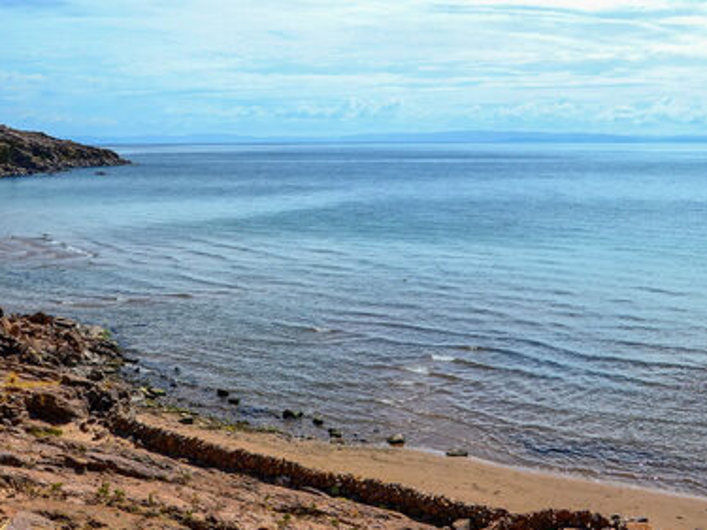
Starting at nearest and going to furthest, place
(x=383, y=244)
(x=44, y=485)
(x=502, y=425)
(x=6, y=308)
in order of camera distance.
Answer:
(x=44, y=485), (x=502, y=425), (x=6, y=308), (x=383, y=244)

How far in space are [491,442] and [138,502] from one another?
1374 centimetres

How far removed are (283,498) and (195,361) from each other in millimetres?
16236

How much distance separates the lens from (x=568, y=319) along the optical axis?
42447 mm

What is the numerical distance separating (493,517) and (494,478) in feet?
14.8

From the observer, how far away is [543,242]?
72.0 m

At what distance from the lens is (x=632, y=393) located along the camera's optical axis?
3189 cm

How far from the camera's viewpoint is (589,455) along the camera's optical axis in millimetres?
26739

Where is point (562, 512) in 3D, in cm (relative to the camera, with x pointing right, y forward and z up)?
(463, 1959, -548)

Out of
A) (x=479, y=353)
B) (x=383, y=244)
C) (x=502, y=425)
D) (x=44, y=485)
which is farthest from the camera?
(x=383, y=244)

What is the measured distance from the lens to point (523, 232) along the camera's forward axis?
259 ft

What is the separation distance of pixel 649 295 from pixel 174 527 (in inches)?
1520

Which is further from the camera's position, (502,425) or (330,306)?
(330,306)

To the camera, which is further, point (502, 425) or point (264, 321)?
point (264, 321)

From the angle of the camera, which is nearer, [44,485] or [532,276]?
[44,485]

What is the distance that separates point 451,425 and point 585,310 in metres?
18.1

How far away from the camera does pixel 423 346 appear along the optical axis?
37907mm

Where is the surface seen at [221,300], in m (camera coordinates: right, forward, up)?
(-7.45, 47.30, -2.02)

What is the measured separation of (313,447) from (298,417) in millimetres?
3114

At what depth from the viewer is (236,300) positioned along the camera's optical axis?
47.3 m

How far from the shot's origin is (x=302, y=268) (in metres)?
57.9

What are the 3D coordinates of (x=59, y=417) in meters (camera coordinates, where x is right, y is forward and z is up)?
(-8.65, 24.53, -4.50)

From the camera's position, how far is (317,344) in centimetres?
3833
